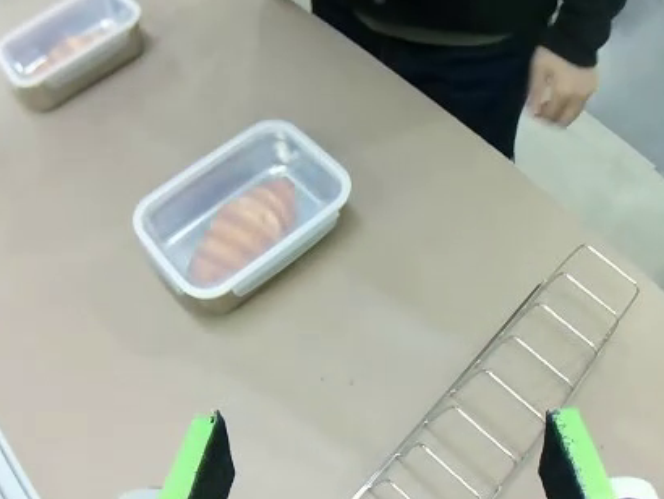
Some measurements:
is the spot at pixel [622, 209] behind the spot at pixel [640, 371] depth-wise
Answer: yes
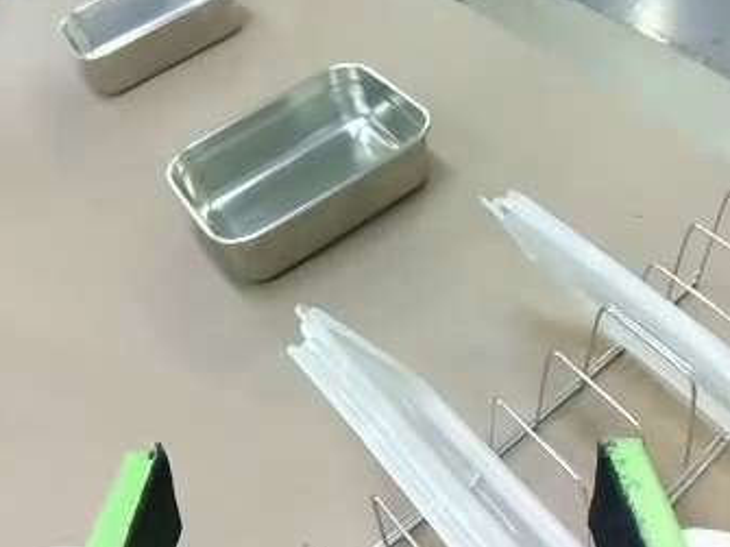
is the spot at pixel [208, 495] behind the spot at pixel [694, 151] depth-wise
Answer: no
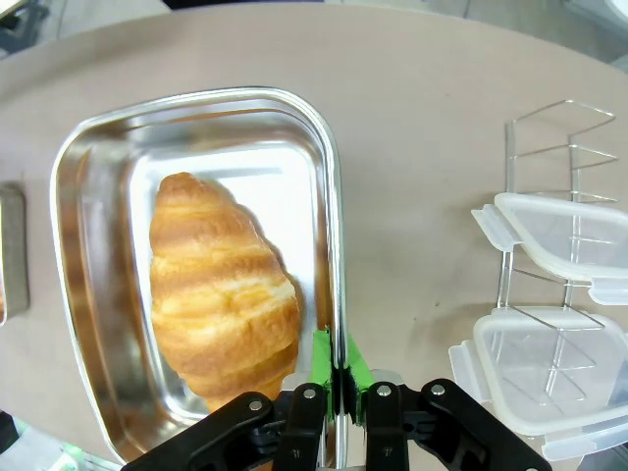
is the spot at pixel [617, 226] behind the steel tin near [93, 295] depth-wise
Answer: yes
